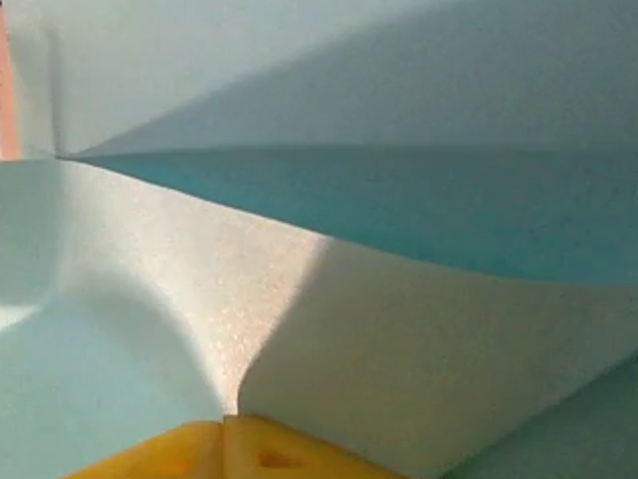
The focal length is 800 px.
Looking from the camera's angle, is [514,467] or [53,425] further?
[53,425]

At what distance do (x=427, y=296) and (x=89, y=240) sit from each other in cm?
4.9

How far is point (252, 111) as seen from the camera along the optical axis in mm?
83

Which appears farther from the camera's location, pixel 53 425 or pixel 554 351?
pixel 53 425

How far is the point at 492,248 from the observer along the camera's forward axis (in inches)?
2.77

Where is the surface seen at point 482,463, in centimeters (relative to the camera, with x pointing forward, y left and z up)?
(7.6, -1.4, -2.0)

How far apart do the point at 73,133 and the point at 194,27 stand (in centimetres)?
2.8

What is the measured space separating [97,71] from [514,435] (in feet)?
0.206

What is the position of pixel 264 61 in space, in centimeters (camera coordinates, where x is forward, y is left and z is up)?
(8.1, 0.6, 1.8)

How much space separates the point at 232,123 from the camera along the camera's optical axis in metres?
0.086

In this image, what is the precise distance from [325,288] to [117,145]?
1.38 inches

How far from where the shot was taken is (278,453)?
83 millimetres

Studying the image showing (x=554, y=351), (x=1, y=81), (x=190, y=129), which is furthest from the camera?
(x=1, y=81)

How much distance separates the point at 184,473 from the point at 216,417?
0.018m

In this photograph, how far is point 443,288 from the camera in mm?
73

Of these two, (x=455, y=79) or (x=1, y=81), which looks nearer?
(x=455, y=79)

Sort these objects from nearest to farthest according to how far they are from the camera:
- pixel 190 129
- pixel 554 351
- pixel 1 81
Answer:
pixel 554 351 → pixel 190 129 → pixel 1 81

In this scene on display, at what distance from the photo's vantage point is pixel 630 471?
6.8 cm

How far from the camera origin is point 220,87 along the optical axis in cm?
8.5

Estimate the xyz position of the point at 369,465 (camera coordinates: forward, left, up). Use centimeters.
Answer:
(8.1, -0.5, -2.2)

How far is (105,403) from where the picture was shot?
0.111 meters

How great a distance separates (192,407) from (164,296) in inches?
0.57

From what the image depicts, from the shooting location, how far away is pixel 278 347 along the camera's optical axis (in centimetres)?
8.7
